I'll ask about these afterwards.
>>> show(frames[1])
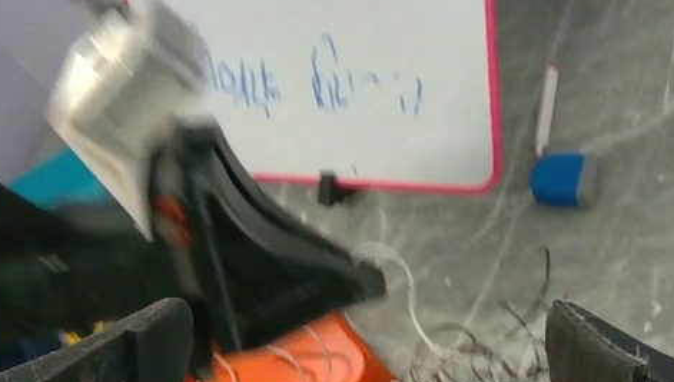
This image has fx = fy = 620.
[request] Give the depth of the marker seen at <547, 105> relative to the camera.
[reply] Roughly 566 millimetres from the viewpoint.
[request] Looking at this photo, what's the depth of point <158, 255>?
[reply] The camera is 242 millimetres from point <158, 255>.
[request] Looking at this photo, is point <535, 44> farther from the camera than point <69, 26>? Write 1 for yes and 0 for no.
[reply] 0
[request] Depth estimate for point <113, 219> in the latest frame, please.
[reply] Somewhere near 259 millimetres.
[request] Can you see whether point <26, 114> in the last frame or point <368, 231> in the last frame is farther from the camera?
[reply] Farther: point <26, 114> in the last frame
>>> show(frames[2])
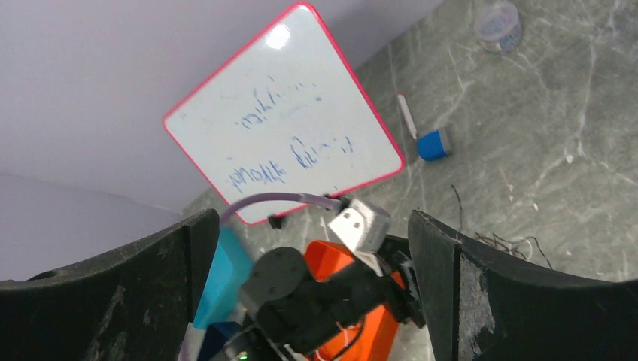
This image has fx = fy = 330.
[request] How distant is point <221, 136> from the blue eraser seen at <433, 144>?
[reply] Approximately 391 millimetres.
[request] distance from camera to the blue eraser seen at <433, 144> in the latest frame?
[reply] It's about 529 millimetres away.
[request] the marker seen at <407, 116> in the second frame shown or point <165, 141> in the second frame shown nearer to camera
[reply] Should be the marker seen at <407, 116> in the second frame shown.
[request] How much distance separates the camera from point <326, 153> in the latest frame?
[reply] About 566 millimetres from the camera.
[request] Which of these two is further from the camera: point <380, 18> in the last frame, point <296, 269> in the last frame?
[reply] It would be point <380, 18> in the last frame.
